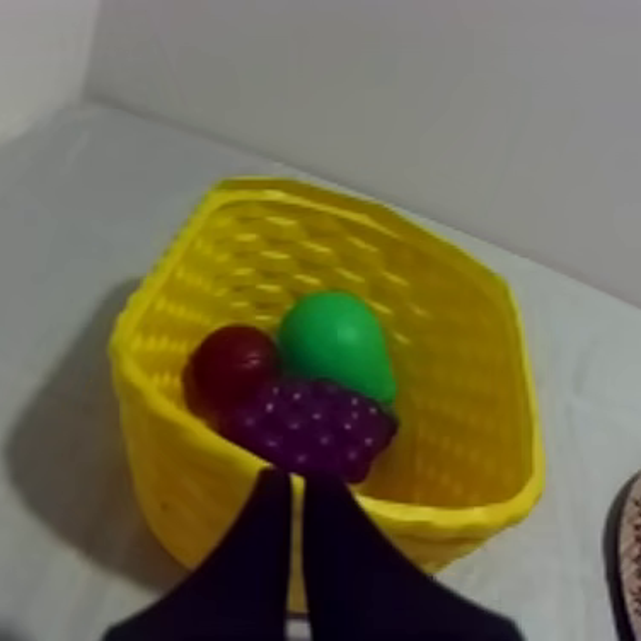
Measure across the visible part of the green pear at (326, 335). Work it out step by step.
Physical size ≈ 6.7 cm
Endpoints: (284, 319), (391, 360)
Size in pixels = √((391 - 284)² + (360 - 319)²) = 115 px
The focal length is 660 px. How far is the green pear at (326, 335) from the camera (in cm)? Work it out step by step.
Depth = focal length × physical size / size in pixels = 660 × 6.7 / 115 = 38.5 cm
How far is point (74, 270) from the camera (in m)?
0.44
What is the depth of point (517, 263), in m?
0.61
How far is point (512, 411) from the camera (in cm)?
29.2
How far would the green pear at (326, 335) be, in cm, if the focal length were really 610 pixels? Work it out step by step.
Depth = focal length × physical size / size in pixels = 610 × 6.7 / 115 = 35.5 cm
